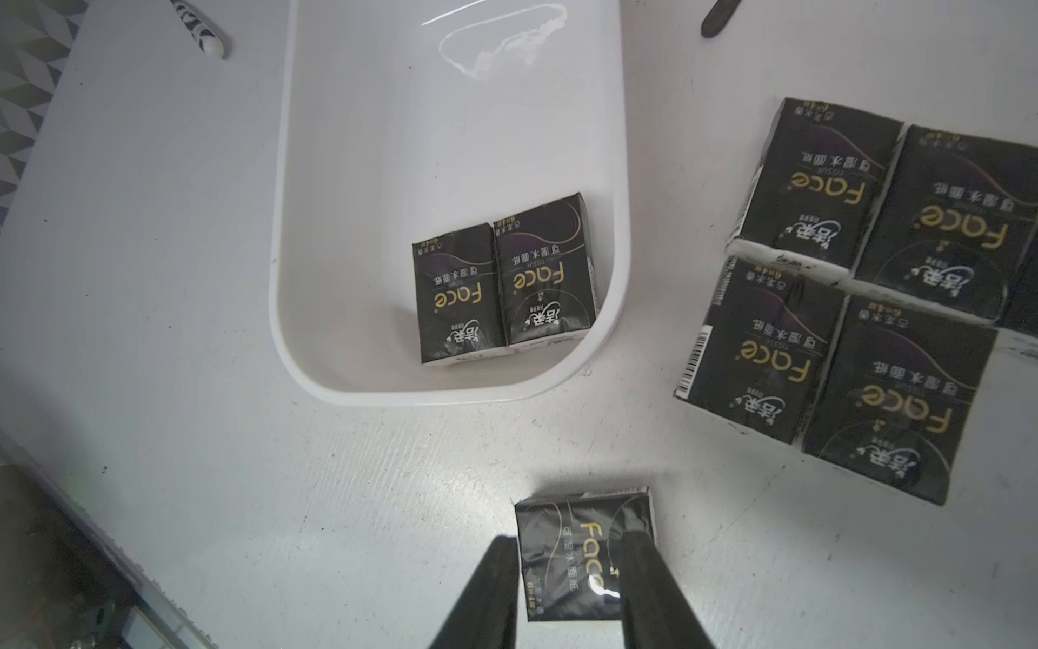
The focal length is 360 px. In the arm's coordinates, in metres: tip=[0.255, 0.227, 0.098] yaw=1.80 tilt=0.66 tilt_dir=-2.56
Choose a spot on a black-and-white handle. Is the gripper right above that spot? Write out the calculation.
Black-and-white handle: pixel (207, 39)
Where the gripper would land: (590, 474)
Gap right in the picture ≈ -0.299 m
Gap up in the picture ≈ 0.294 m
Picture right, in the arm's axes = (cos(yaw), sin(yaw)) = (cos(1.80), sin(1.80)) = (-0.227, 0.974)
Picture up, in the arm's axes = (-sin(yaw), cos(yaw)) = (-0.974, -0.227)
Move = gap right × picture right + gap up × picture up = -0.299 × (-0.227, 0.974) + 0.294 × (-0.974, -0.227) = (-0.218, -0.358) m
New position = tip + move = (0.255, 0.227) + (-0.218, -0.358) = (0.037, -0.131) m
Distance to move = √((-0.218)² + (-0.358)²) = 0.419 m
Lined up (within 0.02 m)? 0.419 ≥ 0.02, so no
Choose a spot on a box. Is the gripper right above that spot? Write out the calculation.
Box: pixel (827, 156)
Where the gripper would land: (590, 474)
Gap right in the picture ≈ 0.099 m
Gap up in the picture ≈ 0.126 m
Picture right, in the arm's axes = (cos(yaw), sin(yaw)) = (cos(1.80), sin(1.80)) = (-0.227, 0.974)
Picture up, in the arm's axes = (-sin(yaw), cos(yaw)) = (-0.974, -0.227)
Move = gap right × picture right + gap up × picture up = 0.099 × (-0.227, 0.974) + 0.126 × (-0.974, -0.227) = (-0.145, 0.068) m
New position = tip + move = (0.255, 0.227) + (-0.145, 0.068) = (0.110, 0.295) m
Distance to move = √((-0.145)² + 0.068²) = 0.160 m
Lined up (within 0.02 m)? 0.160 ≥ 0.02, so no
